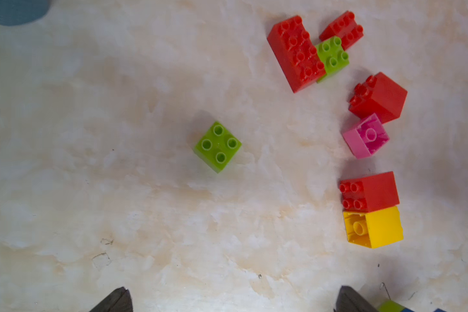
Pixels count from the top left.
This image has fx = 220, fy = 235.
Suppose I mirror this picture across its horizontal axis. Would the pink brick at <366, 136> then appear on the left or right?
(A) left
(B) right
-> B
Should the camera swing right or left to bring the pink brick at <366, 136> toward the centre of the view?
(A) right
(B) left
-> A
